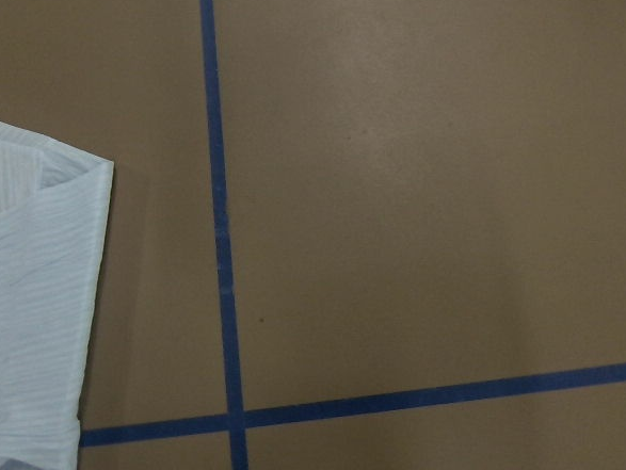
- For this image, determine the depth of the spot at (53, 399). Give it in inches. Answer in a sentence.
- The spot at (53, 399) has a depth from the camera of 11.8 in.
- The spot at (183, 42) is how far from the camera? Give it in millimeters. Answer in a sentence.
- In camera coordinates, the spot at (183, 42) has a depth of 355 mm.
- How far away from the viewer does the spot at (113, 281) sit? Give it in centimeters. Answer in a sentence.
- The spot at (113, 281) appears at a camera distance of 32.5 cm.
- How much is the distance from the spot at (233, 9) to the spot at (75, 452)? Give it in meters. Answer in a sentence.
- The segment joining the spot at (233, 9) and the spot at (75, 452) has a length of 0.312 m.
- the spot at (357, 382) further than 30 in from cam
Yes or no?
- no
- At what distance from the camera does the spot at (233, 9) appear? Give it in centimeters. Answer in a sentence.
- In this image, the depth of the spot at (233, 9) is roughly 35.6 cm.
